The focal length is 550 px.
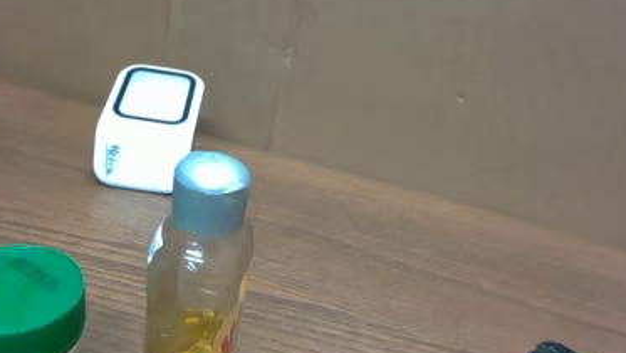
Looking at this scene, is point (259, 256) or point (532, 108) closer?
point (259, 256)

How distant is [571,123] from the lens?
57.9 centimetres

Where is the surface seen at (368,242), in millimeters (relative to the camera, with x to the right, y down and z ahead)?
(50, 61, 510)

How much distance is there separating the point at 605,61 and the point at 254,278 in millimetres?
400

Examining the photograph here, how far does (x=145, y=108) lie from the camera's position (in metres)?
0.510

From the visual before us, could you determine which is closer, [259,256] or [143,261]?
[143,261]

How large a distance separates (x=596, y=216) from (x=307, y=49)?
35.8cm

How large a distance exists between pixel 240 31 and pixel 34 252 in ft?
1.340

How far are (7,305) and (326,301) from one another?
9.41 inches

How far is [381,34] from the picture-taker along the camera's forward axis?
1.916 feet

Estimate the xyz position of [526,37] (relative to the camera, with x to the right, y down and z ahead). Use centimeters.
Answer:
(21.0, -13.8, 55.7)

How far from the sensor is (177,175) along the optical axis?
0.688 feet

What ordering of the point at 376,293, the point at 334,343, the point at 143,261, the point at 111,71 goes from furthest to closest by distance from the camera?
the point at 111,71, the point at 376,293, the point at 143,261, the point at 334,343

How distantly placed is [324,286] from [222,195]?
24.5 cm

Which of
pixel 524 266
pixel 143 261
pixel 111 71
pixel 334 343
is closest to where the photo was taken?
pixel 334 343

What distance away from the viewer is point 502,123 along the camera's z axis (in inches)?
23.32

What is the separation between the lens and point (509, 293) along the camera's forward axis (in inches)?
18.92

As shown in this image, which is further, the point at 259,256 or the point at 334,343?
the point at 259,256

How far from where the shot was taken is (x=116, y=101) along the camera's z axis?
1.674ft

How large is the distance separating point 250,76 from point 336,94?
0.103m

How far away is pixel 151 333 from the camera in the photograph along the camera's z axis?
0.762ft

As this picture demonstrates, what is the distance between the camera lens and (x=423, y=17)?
0.569 metres

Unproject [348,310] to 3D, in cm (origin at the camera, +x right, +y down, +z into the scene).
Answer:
(2.5, 10.0, 41.4)
